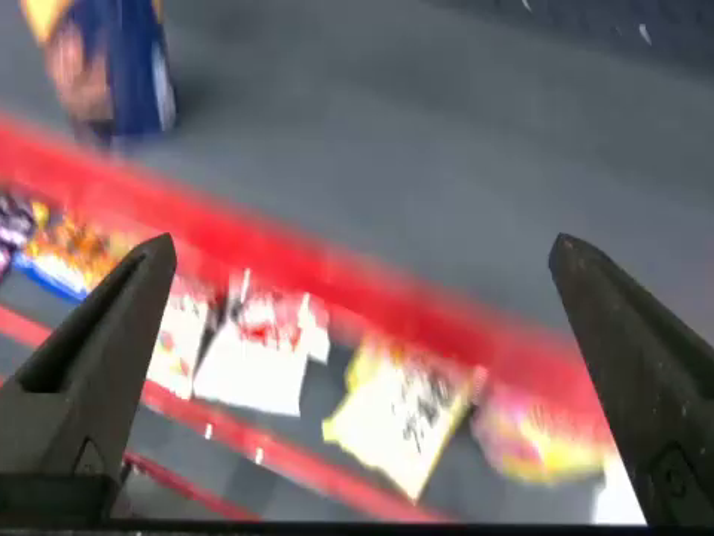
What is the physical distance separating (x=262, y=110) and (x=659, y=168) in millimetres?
252

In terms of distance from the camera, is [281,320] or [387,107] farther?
[281,320]

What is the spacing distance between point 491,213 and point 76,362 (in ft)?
0.779

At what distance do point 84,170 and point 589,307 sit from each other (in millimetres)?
254

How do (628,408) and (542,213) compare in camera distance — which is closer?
(628,408)

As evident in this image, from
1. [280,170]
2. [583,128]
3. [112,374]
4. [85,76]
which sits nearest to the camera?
[112,374]

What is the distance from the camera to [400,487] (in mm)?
592

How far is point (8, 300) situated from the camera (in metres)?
0.651

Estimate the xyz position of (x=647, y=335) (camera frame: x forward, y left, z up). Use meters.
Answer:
(0.093, -0.053, -0.012)

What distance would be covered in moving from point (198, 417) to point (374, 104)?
471 millimetres

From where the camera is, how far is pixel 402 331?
24.8 cm

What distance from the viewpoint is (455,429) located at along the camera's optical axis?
2.089 ft

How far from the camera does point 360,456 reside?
59.7 cm

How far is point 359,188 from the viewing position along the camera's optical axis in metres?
0.274

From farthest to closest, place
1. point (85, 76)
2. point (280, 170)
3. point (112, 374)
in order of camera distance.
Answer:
point (280, 170) > point (85, 76) > point (112, 374)

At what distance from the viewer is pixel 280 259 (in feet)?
0.816

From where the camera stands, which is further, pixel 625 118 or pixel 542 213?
pixel 625 118

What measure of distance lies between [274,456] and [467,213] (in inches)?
17.66

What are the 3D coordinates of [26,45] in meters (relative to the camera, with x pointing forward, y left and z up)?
(0.313, 0.220, 0.148)

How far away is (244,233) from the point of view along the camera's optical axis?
9.69 inches

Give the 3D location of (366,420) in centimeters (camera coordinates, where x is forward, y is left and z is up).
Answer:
(60.3, -1.2, -18.6)

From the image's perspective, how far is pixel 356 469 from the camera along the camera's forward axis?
59.8 cm

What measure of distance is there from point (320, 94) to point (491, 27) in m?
0.173
